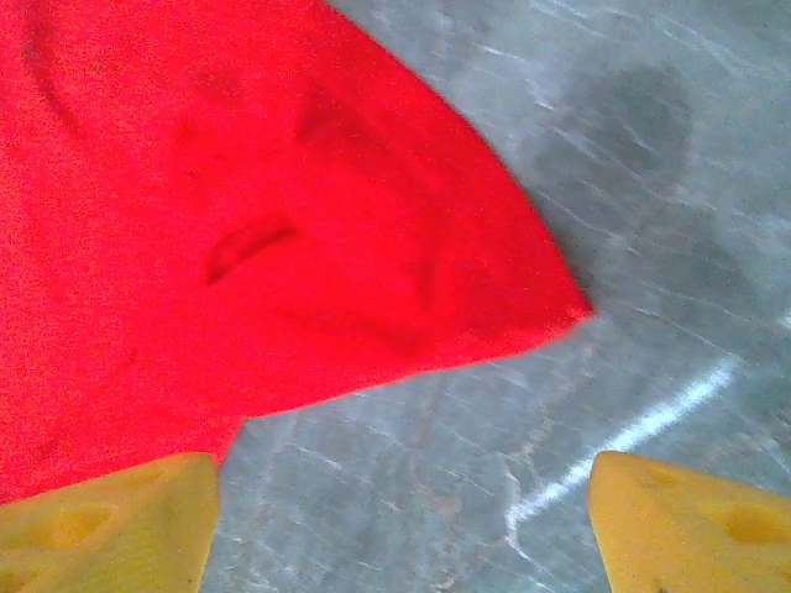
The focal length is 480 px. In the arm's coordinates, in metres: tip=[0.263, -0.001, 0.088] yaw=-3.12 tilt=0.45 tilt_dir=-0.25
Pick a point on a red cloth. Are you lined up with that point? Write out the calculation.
Red cloth: pixel (256, 225)
Going straight down, the gripper lands at: (493, 339)
Gap right in the image ≈ -0.083 m
Gap up in the image ≈ 0.031 m
Image right, in the arm's axes = (cos(yaw), sin(yaw)) = (cos(-3.12), sin(-3.12)) = (-1.000, -0.022)
Image up, in the arm's axes = (-sin(yaw), cos(yaw)) = (0.022, -1.000)
Move = gap right · image right + gap up · image up = -0.083 · (-1.000, -0.022) + 0.031 · (0.022, -1.000) = (0.084, -0.029) m
Goal = tip + move = (0.263, -0.001) + (0.084, -0.029) = (0.347, -0.030) m
Distance to move = √(0.084² + (-0.029)²) = 0.089 m
Lined up (within 0.02 m)? 0.089 ≥ 0.02, so no
